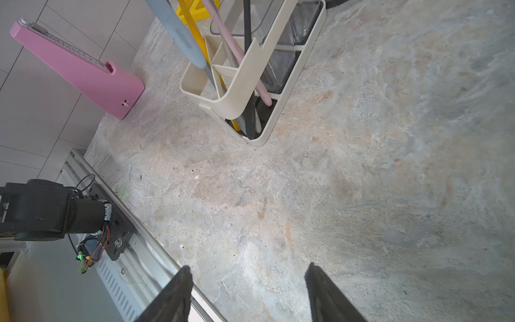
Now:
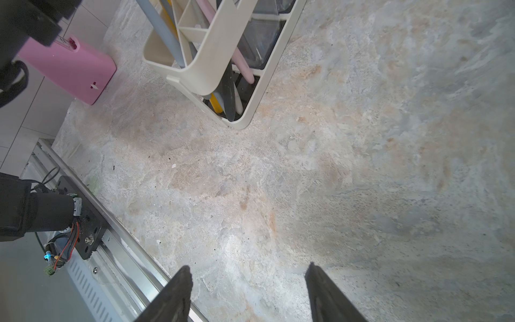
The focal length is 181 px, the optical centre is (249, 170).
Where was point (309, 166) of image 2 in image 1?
[322, 181]
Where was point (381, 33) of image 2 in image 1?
[388, 63]
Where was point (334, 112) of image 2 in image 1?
[345, 133]
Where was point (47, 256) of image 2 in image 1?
[80, 256]
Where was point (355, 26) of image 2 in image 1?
[364, 56]
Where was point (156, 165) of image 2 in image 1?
[180, 176]
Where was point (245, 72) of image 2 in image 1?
[264, 97]
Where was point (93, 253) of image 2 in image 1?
[121, 254]
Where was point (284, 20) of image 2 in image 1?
[299, 51]
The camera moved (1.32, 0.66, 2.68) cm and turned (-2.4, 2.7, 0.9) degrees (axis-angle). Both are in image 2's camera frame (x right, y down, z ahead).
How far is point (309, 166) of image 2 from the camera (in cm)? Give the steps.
In image 1: (322, 181)
Lens distortion: small
Corrected for the turn = (322, 181) rotated by (2.4, -2.7, -0.9) degrees = (312, 172)
Shift in y = 172 − 166 = 6 px, too small to triangulate
Depth ≈ 21.3 cm
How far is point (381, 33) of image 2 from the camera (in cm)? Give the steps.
In image 1: (388, 63)
Lens distortion: small, but non-square pixels can throw off triangulation
Depth ≈ 20.9 cm
